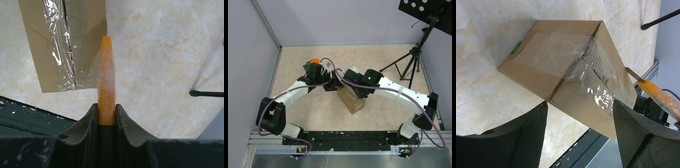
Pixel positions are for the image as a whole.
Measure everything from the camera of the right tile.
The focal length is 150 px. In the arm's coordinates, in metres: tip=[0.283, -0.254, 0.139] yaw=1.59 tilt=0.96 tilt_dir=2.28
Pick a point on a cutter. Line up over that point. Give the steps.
Cutter: at (668, 103)
Going straight down, the gripper lands at: (577, 102)
Gap right in the picture ≈ 0.112 m
Gap up in the picture ≈ -0.021 m
Picture right, in the arm's axes = (cos(yaw), sin(yaw)) = (cos(1.59), sin(1.59)) = (-0.019, 1.000)
Picture up, in the arm's axes = (-sin(yaw), cos(yaw)) = (-1.000, -0.019)
Move = gap right × picture right + gap up × picture up = 0.112 × (-0.019, 1.000) + (-0.021) × (-1.000, -0.019) = (0.019, 0.112) m
Goal = tip + move = (0.283, -0.254) + (0.019, 0.112) = (0.302, -0.142) m
Length of the move = √(0.019² + 0.112²) = 0.114 m
Lined up before moving (within 0.02 m)? 0.114 ≥ 0.02, so no
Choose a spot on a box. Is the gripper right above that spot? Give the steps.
Box: at (563, 63)
Going straight down, the gripper lands at: (577, 102)
Gap right in the picture ≈ -0.005 m
Gap up in the picture ≈ 0.039 m
Picture right, in the arm's axes = (cos(yaw), sin(yaw)) = (cos(1.59), sin(1.59)) = (-0.019, 1.000)
Picture up, in the arm's axes = (-sin(yaw), cos(yaw)) = (-1.000, -0.019)
Move = gap right × picture right + gap up × picture up = -0.005 × (-0.019, 1.000) + 0.039 × (-1.000, -0.019) = (-0.039, -0.006) m
Goal = tip + move = (0.283, -0.254) + (-0.039, -0.006) = (0.244, -0.260) m
Length of the move = √((-0.039)² + (-0.006)²) = 0.039 m
Lined up (within 0.02 m)? 0.039 ≥ 0.02, so no
